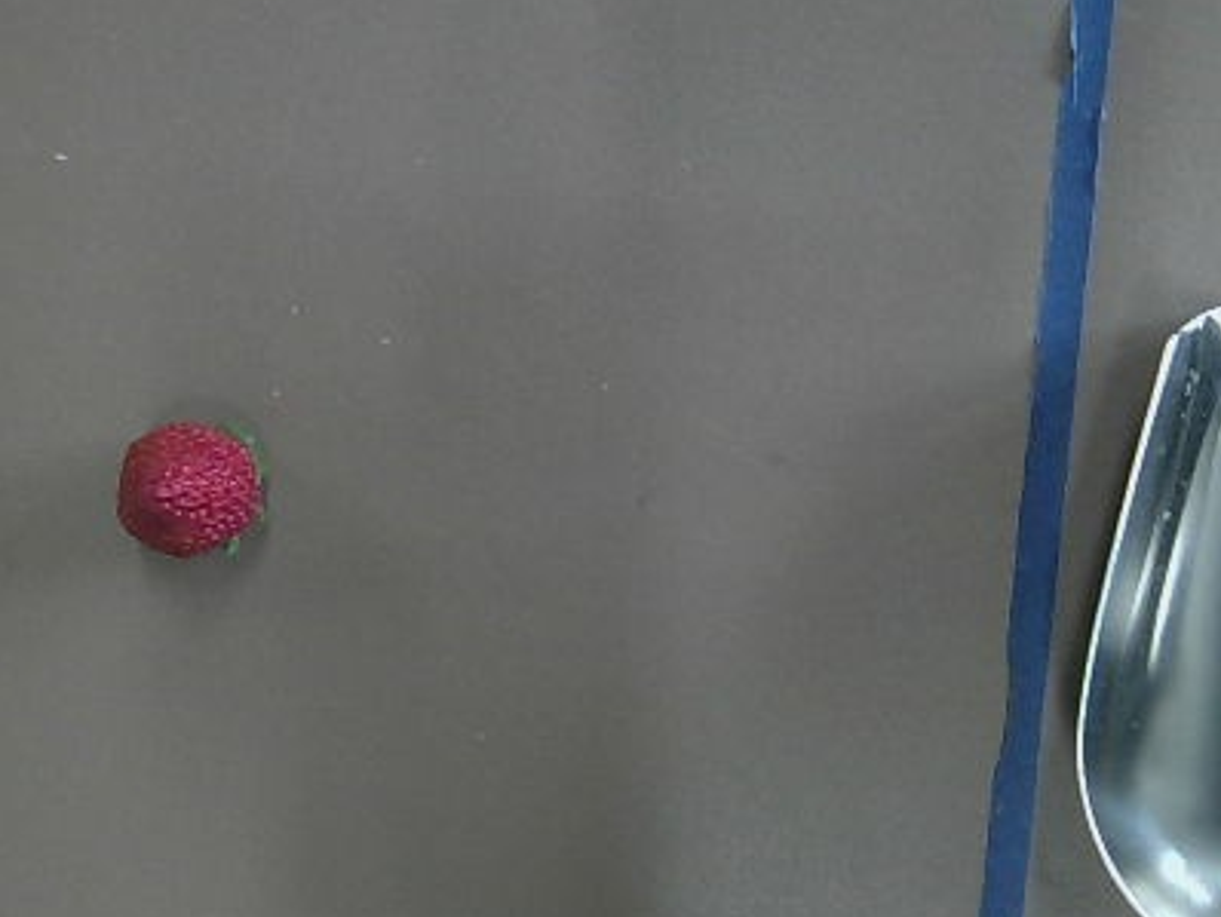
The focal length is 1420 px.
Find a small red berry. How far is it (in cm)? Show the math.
Pixel: (191, 483)
Endpoints: (121, 490), (262, 490)
Size in pixels = 262 - 121 = 141 px
Actual size ≈ 3.1 cm
Depth = focal length · actual size / size in pixels = 1420 · 3.1 / 141 = 31.2 cm
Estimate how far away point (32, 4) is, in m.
0.341
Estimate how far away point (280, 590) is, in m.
0.344
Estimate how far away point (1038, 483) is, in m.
0.329
